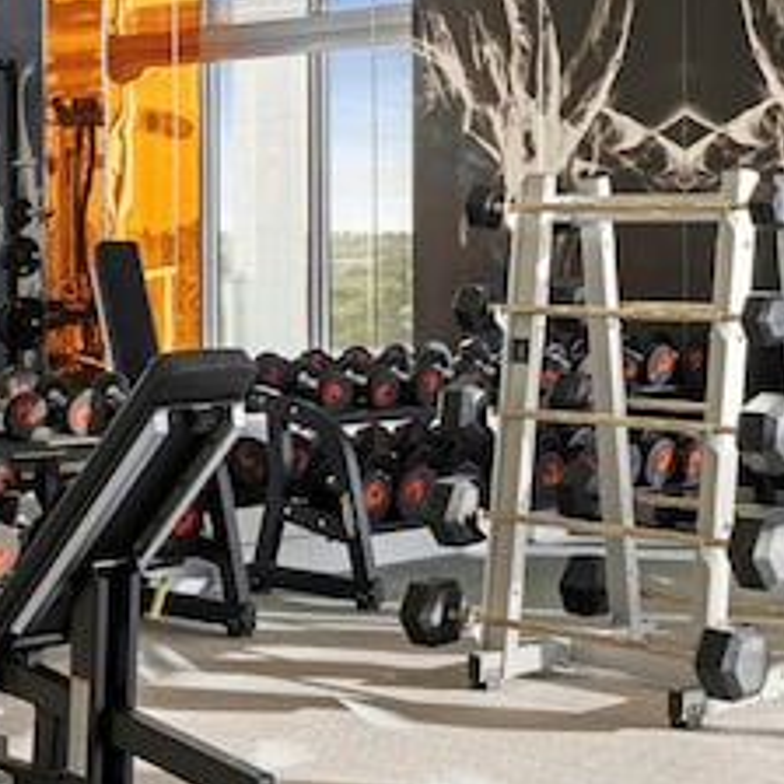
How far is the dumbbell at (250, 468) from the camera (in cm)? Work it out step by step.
Endpoints: (247, 437), (248, 507)
Physical size ≈ 19.9 cm
Size in the image = √((248 - 247)² + (507 - 437)²) = 70 px
Focal length ≈ 2110 px
Distance = focal length × physical size / size in the image = 2110 × 19.9 / 70 = 599.8 cm
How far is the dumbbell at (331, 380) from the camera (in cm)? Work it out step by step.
Endpoints: (295, 382), (359, 382)
Physical size ≈ 19.1 cm
Size in the image = 359 - 295 = 64 px
Distance = focal length × physical size / size in the image = 2110 × 19.1 / 64 = 629.7 cm
